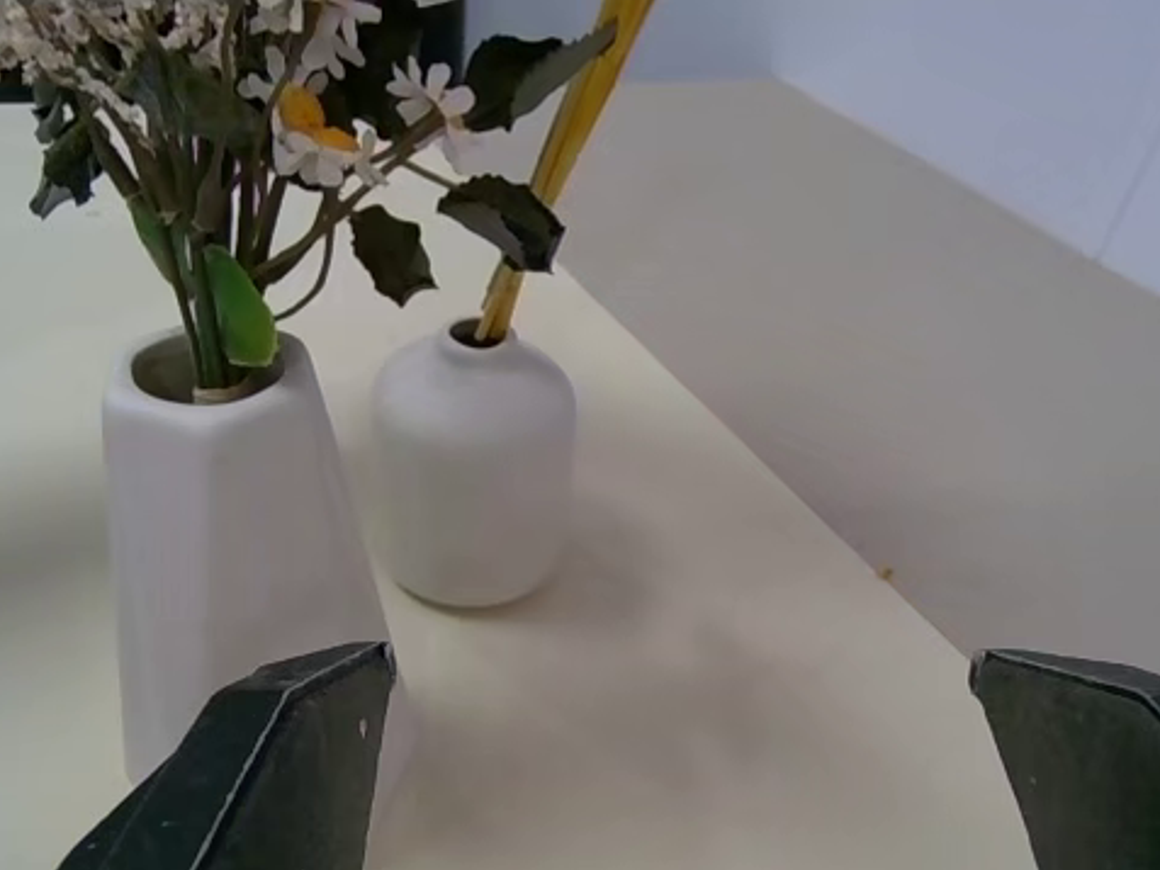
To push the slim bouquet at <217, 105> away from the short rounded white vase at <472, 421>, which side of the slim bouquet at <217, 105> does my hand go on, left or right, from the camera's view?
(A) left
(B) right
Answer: B
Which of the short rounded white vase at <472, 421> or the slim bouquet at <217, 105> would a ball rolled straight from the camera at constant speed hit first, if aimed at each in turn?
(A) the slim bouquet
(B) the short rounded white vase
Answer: A
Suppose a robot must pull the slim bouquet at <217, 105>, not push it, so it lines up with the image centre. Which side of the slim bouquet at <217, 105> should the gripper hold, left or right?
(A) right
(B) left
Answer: A
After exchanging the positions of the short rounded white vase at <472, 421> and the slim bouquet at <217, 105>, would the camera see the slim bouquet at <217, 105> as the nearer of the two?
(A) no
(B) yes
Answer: A
